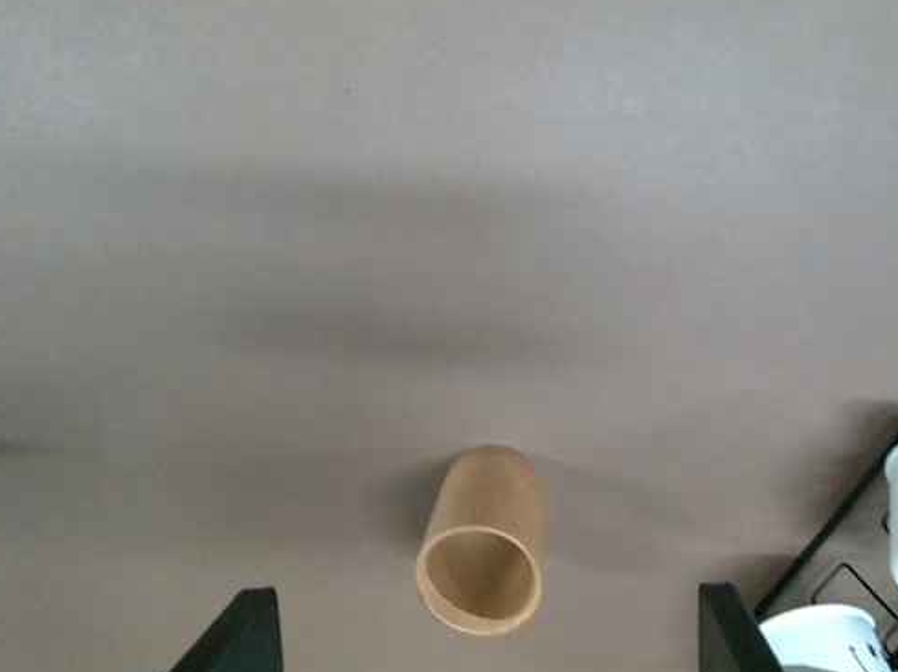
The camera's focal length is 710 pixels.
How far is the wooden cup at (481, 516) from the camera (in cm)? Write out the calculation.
Real span ≈ 13.8 cm
Edge pixels: (477, 634), (484, 447)
Apparent span = sqrt((484 - 477)^2 + (634 - 447)^2) = 187 px
Distance = focal length * real span / apparent span = 710 * 13.8 / 187 = 52.4 cm
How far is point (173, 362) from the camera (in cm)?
55.1
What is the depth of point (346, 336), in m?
0.543
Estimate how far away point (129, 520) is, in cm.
58.8
